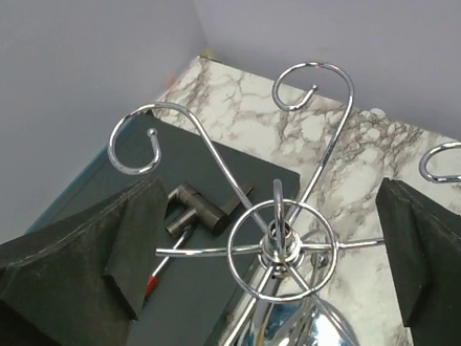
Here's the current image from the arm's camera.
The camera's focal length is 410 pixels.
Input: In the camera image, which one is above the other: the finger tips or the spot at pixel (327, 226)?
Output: The finger tips
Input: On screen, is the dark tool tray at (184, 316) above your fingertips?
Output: No
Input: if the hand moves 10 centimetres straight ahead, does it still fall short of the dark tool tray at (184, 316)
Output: No
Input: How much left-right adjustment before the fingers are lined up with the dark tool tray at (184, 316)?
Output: 11.1 centimetres left
